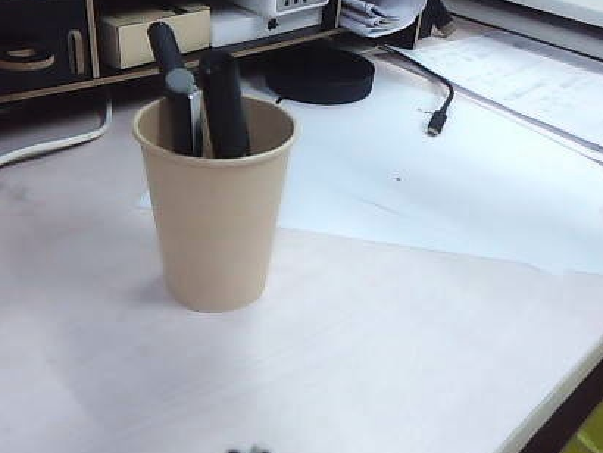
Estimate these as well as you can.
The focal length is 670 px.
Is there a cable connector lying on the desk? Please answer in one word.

Yes

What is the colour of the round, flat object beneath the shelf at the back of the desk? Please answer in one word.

Black

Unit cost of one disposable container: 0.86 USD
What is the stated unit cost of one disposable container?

The stated unit cost is 0.86 USD.

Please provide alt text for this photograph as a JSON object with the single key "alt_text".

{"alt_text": "A paper cup holding dark pens stands on a pale desk, with sheets of paper, a cable and a shelf behind it."}

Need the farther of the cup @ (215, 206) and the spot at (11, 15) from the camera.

the spot at (11, 15)

